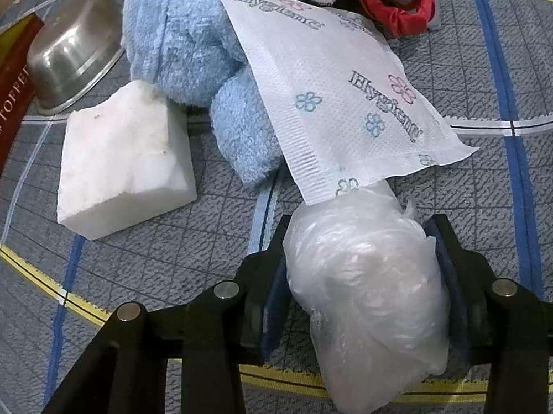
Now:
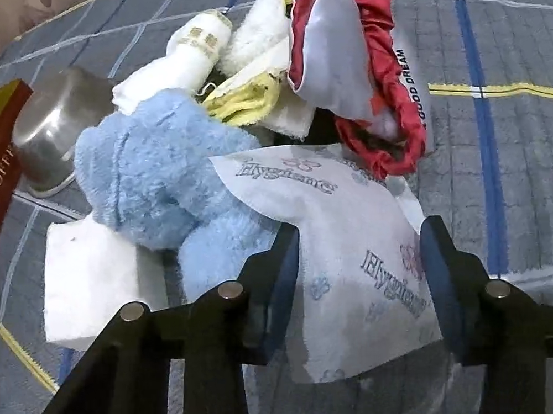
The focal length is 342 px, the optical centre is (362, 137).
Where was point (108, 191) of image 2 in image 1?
[154, 34]
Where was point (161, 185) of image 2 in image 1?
[209, 23]
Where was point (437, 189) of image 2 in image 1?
[447, 54]
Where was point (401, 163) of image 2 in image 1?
[415, 14]
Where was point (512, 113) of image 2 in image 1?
[508, 5]
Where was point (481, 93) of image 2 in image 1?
out of view
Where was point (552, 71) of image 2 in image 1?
out of view
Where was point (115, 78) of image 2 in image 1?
hidden
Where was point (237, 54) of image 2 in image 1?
out of view
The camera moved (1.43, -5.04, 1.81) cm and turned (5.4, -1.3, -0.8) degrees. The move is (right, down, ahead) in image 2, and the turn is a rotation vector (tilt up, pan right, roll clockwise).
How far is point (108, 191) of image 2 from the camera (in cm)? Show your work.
In image 1: (154, 34)
Lens distortion: too large to triangulate
Depth by eye ≈ 9.7 cm
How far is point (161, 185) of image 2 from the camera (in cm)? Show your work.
In image 1: (209, 23)
Lens distortion: too large to triangulate
Depth by eye ≈ 10.2 cm
